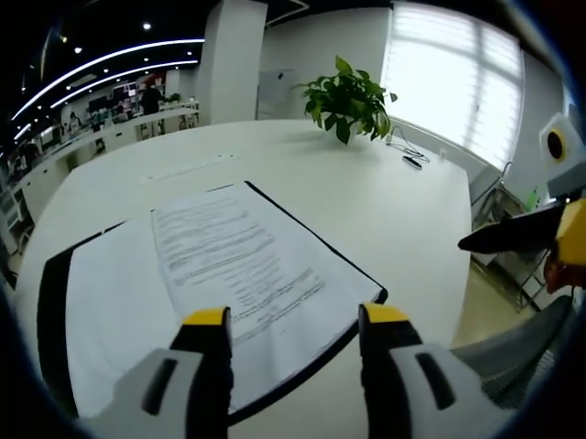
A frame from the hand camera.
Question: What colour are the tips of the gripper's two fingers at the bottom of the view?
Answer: They have yellow on them.

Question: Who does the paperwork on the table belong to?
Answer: The photo doesn't show who owns it, so I can't tell.

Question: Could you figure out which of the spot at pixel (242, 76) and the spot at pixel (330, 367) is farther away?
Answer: The spot at pixel (242, 76) lies farther out.

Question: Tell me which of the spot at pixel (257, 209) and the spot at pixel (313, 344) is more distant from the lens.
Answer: The more distant is the spot at pixel (257, 209).

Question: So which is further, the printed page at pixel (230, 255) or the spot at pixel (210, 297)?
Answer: The more distant is the printed page at pixel (230, 255).

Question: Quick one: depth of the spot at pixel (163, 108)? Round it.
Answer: Estimated at 3.15 m.

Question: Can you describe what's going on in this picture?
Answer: A gripper is held over a table where an open folder of papers lies, with a leafy plant near a bright window and an office-like room in the background.

